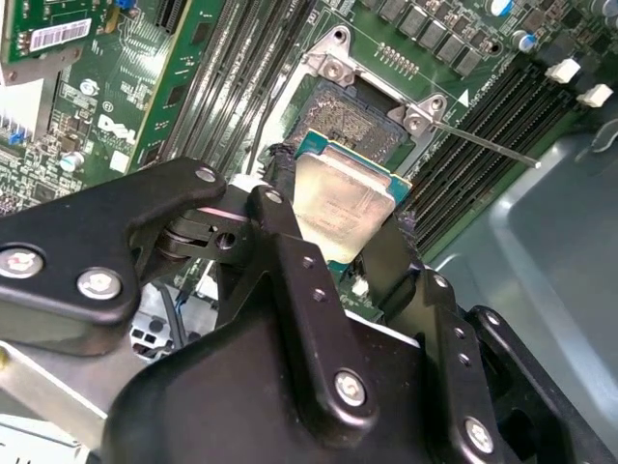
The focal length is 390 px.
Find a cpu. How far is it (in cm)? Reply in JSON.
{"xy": [346, 198], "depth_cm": 14.6}
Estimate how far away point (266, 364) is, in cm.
6.6
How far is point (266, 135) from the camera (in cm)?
19.5
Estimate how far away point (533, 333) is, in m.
0.156
